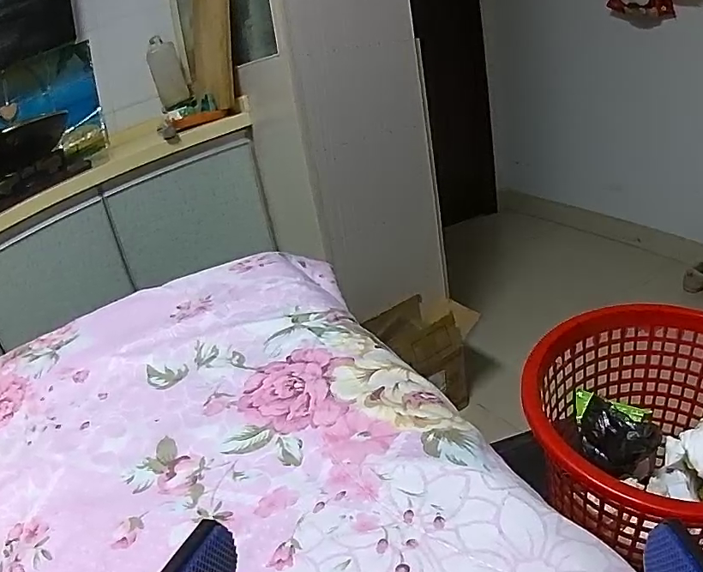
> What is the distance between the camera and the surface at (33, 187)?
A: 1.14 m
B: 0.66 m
A
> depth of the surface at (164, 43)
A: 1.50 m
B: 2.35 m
A
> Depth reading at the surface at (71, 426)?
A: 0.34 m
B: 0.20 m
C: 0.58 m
A
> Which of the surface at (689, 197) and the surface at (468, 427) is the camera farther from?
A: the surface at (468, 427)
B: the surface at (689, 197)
B
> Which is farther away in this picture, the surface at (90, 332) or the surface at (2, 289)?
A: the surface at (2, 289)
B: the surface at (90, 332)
A
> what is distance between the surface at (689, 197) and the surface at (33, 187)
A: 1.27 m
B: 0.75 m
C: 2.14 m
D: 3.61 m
C
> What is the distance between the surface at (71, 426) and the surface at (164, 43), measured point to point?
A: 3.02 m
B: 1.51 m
B
